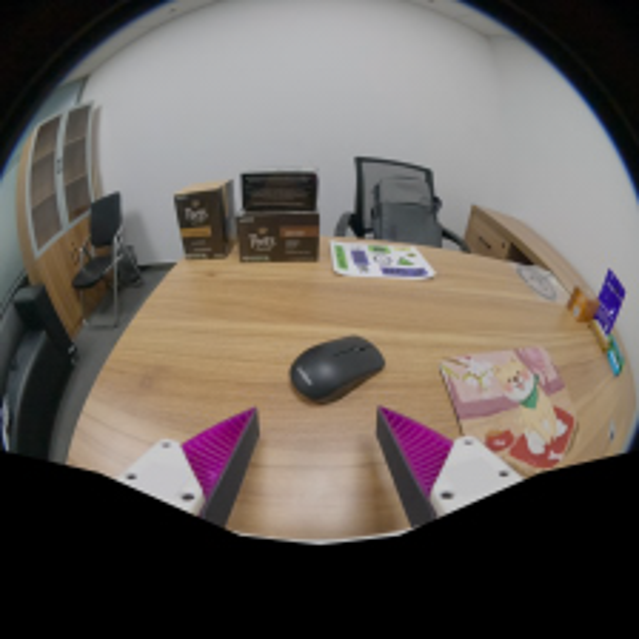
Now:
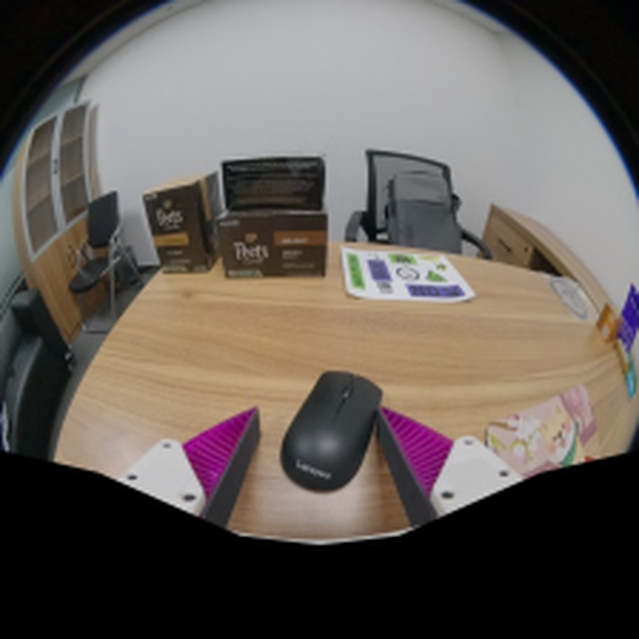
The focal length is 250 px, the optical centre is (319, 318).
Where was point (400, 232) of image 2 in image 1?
[385, 231]
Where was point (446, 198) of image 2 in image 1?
[428, 200]
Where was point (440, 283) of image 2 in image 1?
[408, 266]
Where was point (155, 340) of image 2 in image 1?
[187, 305]
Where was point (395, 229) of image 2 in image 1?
[380, 228]
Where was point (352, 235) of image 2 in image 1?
[341, 233]
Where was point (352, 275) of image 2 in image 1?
[338, 260]
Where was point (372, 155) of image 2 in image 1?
[360, 161]
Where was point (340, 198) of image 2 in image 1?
[331, 200]
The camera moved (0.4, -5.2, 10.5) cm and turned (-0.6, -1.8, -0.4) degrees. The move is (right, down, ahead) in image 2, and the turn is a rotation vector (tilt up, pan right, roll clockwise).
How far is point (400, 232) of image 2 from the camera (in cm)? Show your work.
Match in image 1: (385, 231)
Lens distortion: too large to triangulate
Depth: about 89.5 cm
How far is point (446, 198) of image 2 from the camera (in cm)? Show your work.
Match in image 1: (428, 200)
Lens distortion: too large to triangulate
Depth: about 88.0 cm
